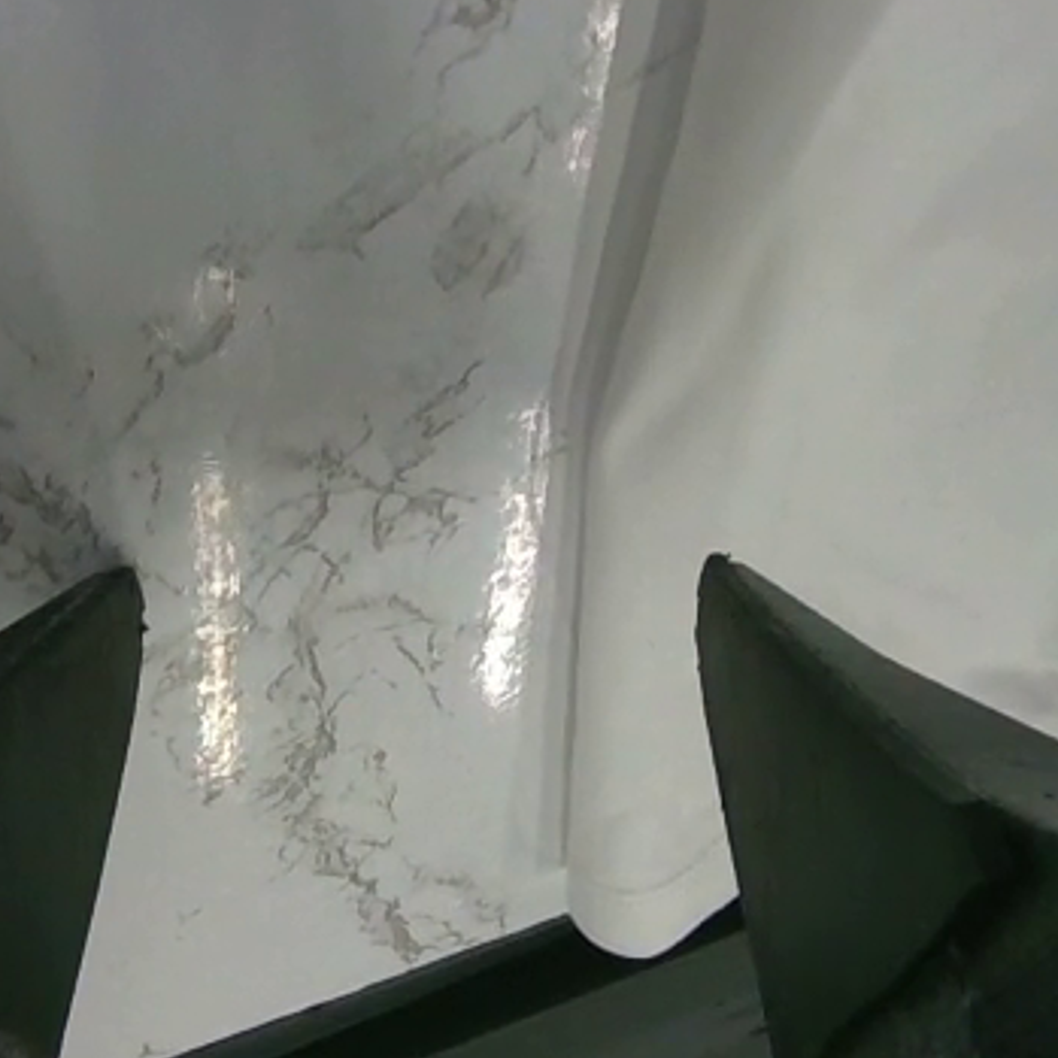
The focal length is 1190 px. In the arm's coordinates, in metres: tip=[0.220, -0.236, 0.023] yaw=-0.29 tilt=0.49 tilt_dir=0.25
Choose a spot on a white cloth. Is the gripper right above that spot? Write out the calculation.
White cloth: pixel (1032, 116)
Where the gripper would land: (363, 514)
Error right in the image ~ 0.101 m
Error up in the image ~ 0.042 m
Image right, in the arm's axes = (cos(yaw), sin(yaw)) = (cos(-0.29), sin(-0.29)) = (0.958, -0.286)
Image up, in the arm's axes = (-sin(yaw), cos(yaw)) = (0.286, 0.958)
Move = error right * image right + error up * image up = 0.101 * (0.958, -0.286) + 0.042 * (0.286, 0.958) = (0.109, 0.011) m
Target = tip + move = (0.220, -0.236) + (0.109, 0.011) = (0.329, -0.225) m
Distance to move = sqrt(0.109**2 + 0.011**2) = 0.110 m
Lined up (within 0.02 m)? 0.110 >= 0.02, so no
